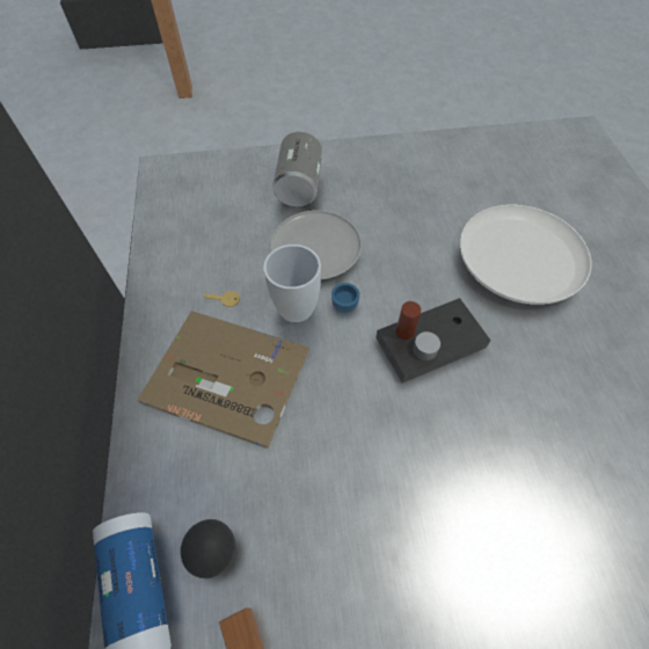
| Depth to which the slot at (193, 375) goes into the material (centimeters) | 0.7 cm |
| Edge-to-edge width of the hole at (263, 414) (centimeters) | 2.7 cm |
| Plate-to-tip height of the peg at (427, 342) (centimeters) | 2.1 cm |
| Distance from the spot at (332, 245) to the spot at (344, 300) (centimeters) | 11.1 cm |
